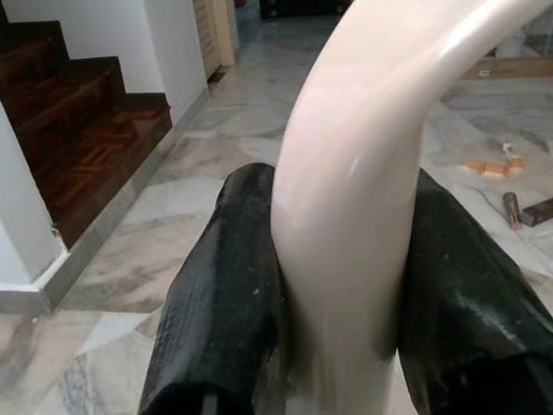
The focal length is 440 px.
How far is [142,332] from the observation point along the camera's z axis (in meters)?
1.093

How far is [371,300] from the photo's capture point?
0.064 metres

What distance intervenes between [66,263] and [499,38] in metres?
1.327

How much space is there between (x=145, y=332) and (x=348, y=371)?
1108 mm

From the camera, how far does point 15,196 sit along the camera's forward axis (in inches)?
41.22

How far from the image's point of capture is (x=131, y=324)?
111.9cm

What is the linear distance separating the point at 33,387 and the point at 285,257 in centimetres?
115.0

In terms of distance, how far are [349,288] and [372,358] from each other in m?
0.018

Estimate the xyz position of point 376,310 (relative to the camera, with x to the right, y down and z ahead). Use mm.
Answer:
(15, 15, 65)

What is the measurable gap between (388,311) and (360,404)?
0.93 inches

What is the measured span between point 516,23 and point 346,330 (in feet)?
0.163

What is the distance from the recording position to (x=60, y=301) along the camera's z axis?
1.203 metres

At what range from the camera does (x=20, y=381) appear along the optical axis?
1.012m

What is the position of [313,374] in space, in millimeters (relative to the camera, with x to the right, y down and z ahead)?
(6, 27, 73)

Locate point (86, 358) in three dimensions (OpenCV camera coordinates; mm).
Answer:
(-446, 354, 1044)

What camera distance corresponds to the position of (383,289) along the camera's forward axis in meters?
0.064

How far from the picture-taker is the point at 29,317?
1.171 m

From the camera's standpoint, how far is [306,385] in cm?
7.5
